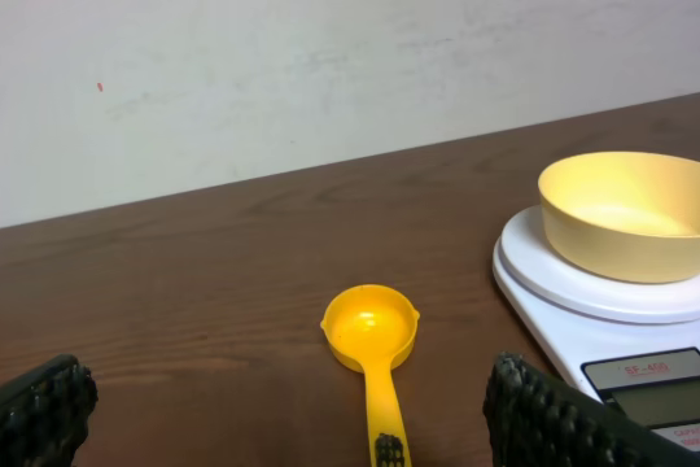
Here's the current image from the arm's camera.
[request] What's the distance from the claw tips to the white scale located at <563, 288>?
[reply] Around 0.261 meters, I'd say.
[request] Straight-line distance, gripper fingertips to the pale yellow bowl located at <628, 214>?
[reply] roughly 0.348 meters
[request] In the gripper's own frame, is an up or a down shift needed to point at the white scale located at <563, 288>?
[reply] The gripper should go down.
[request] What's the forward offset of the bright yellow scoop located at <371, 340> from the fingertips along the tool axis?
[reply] Estimated 0.175 meters.
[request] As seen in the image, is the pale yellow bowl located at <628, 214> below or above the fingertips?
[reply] The pale yellow bowl located at <628, 214> appears above the fingertips in the image.
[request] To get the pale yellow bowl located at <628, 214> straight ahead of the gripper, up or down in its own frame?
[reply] Go down.
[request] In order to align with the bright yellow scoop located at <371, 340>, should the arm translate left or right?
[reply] Right!
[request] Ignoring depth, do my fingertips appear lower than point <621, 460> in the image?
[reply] No.
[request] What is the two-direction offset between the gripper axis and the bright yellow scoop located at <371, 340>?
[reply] Shift 0.058 meters right and 0.136 meters down.
